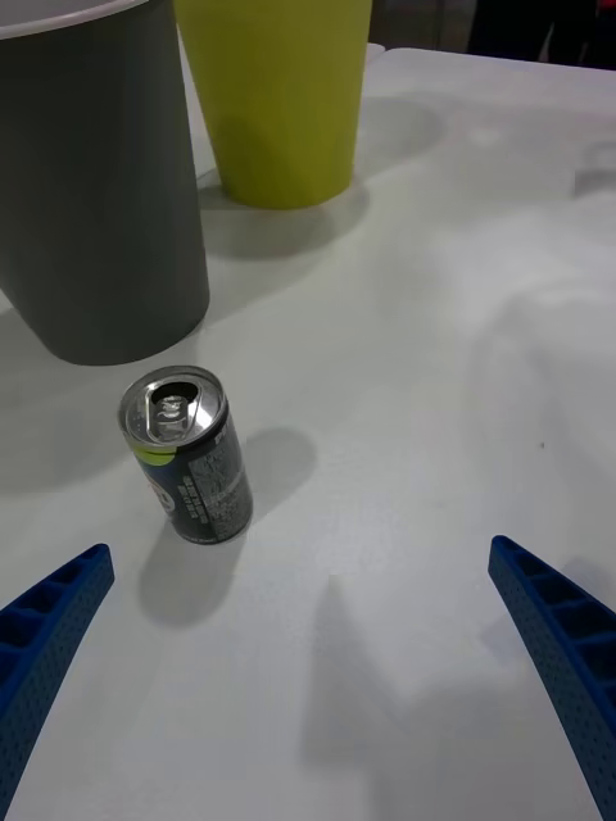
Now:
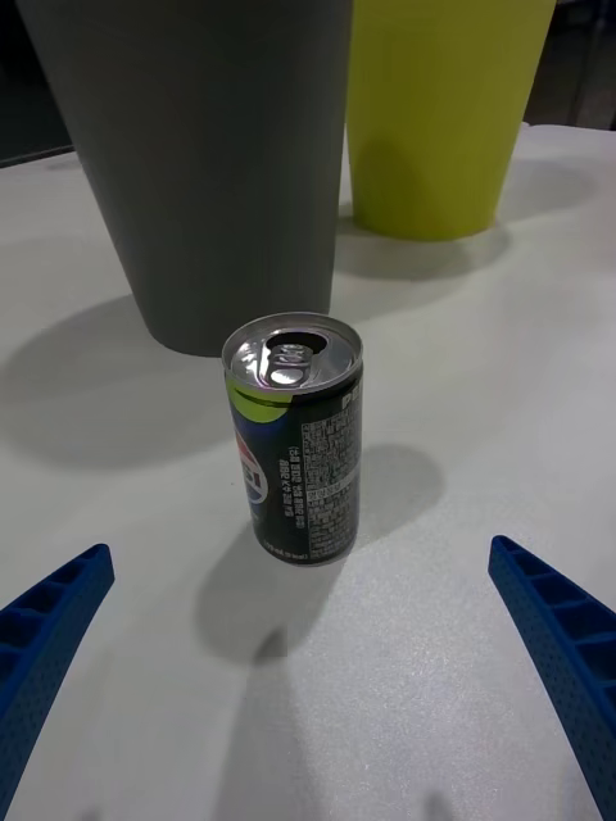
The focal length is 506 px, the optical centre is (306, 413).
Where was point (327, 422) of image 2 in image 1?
[207, 456]
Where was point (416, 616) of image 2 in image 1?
[301, 567]
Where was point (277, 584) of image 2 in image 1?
[197, 563]
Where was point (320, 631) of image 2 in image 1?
[233, 592]
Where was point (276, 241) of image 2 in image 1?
[147, 262]
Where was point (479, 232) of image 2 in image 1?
[340, 193]
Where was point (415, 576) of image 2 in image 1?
[299, 537]
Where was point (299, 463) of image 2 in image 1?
[193, 485]
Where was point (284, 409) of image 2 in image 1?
[172, 456]
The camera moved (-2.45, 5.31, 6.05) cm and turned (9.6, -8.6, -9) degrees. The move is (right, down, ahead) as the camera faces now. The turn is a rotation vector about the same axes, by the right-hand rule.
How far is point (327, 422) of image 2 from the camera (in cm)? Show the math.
In image 1: (207, 456)
Lens distortion: small
With the camera's turn undone = (207, 456) rotated by (-9.6, 8.6, 9) degrees = (270, 531)
Shift in y = 531 - 422 = 109 px
Pixels from centre = 531 - 413 = 118 px
Depth = (focal length · move down - pixels from centre · move ahead) / shift = (506 · 5.31 - 118 · 6.05) / 109 = (2686.86 - 713.9) / 109 = 1972.96 / 109 = 18.1 cm
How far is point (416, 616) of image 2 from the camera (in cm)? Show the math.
In image 1: (301, 567)
Lens distortion: small
With the camera's turn undone = (301, 567) rotated by (-9.6, 8.6, 9) degrees = (347, 670)
Shift in x = 347 - 416 = -69 px
Pixels from centre = 347 - 306 = 41 px
Depth = (focal length · move right - pixels from centre · move ahead) / shift = (506 · (-2.45) - 41 · 6.05) / (-69) = (-1239.7 - 248.05) / (-69) = -1487.75 / (-69) = 21.6 cm
